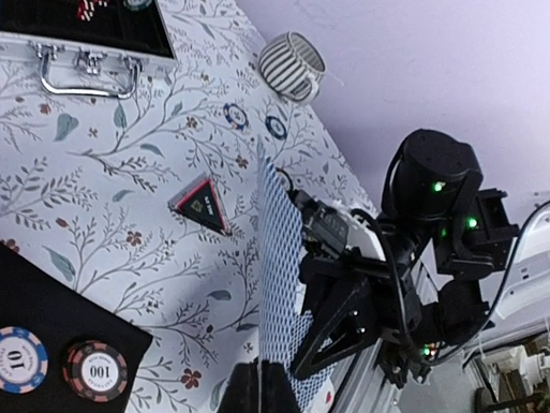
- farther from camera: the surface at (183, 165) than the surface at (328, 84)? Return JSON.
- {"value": false}
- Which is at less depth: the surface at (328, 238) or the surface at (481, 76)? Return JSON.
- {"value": "surface at (328, 238)"}
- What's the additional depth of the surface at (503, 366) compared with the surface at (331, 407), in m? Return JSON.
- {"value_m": 0.505}
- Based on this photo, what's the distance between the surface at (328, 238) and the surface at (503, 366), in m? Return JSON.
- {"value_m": 1.016}
